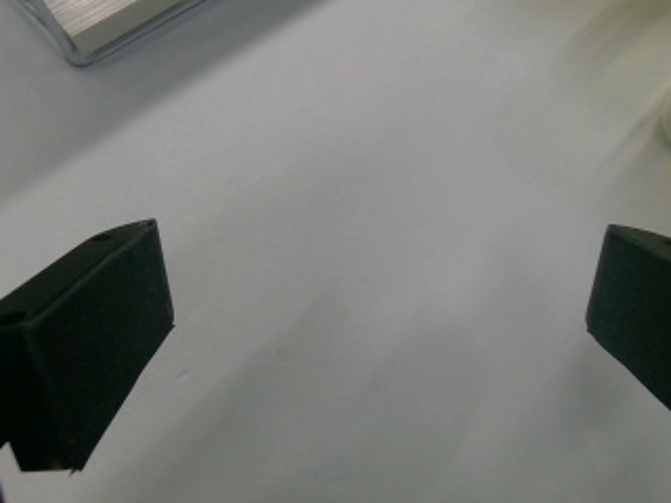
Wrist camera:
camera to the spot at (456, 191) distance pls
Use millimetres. 149 mm
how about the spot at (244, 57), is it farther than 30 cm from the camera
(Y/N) N
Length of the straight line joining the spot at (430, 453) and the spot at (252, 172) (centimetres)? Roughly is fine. 11 cm
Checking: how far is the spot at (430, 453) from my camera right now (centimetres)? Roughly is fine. 11 cm
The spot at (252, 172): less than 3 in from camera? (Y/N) N
